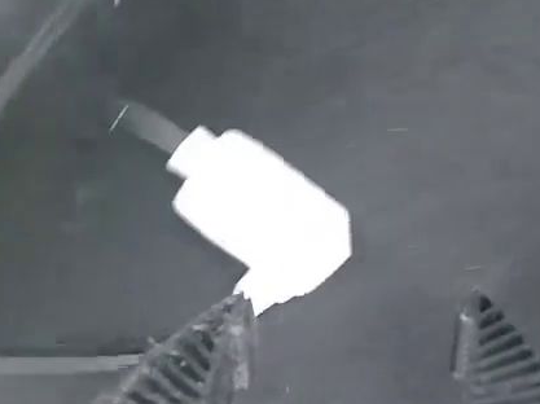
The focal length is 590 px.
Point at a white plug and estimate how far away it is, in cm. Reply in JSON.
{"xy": [267, 218], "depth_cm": 19.0}
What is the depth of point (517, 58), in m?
0.180
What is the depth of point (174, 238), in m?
0.195
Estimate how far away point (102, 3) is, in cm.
16.7
